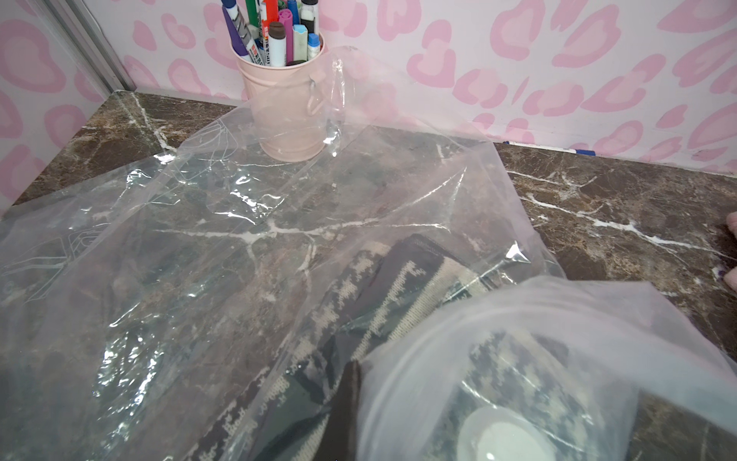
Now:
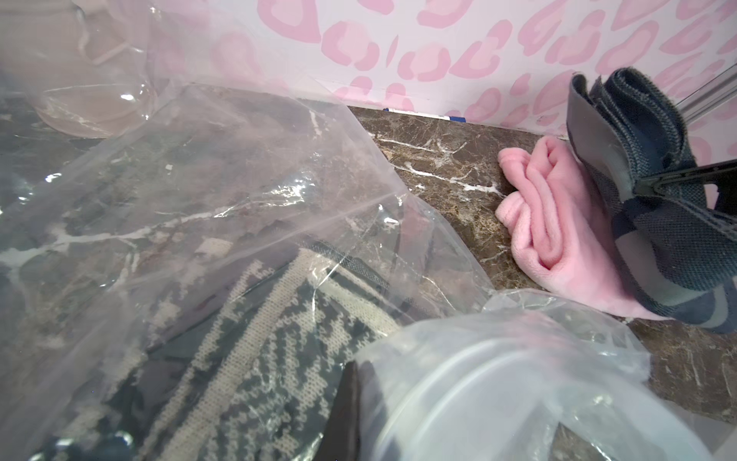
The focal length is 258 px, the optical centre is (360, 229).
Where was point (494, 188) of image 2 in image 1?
[632, 226]
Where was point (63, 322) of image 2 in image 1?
[274, 284]
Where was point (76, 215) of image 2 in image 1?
[280, 214]
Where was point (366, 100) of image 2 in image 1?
[486, 133]
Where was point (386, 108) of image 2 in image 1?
[506, 141]
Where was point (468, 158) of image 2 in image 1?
[599, 192]
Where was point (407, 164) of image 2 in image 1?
[528, 194]
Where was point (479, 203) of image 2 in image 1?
[612, 241]
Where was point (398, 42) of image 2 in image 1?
[528, 82]
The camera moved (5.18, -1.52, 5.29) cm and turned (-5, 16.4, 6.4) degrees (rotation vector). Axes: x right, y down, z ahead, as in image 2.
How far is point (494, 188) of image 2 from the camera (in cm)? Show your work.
Same point in image 1: (632, 226)
Lens distortion: small
With the camera's turn undone = (632, 226) rotated by (5, -16.4, -6.4) degrees = (509, 185)
Shift in x = 509 - 494 = 15 px
Pixels from centre = 509 - 360 = 149 px
Depth = (focal length × move right - pixels from centre × move ahead) / shift = (258 × 5.18 - 149 × 5.29) / 15 = (1336.44 - 788.21) / 15 = 548.23 / 15 = 36.5 cm
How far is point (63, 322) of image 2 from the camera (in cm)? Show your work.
Same point in image 1: (274, 284)
Lens distortion: small
With the camera's turn undone = (274, 284) rotated by (5, -16.4, -6.4) degrees = (190, 282)
Shift in x = 190 - 63 = 127 px
Pixels from centre = 190 - 360 = -170 px
Depth = (focal length × move right - pixels from centre × move ahead) / shift = (258 × 5.18 - (-170) × 5.29) / 127 = (1336.44 - (-899.3)) / 127 = 2235.74 / 127 = 17.6 cm
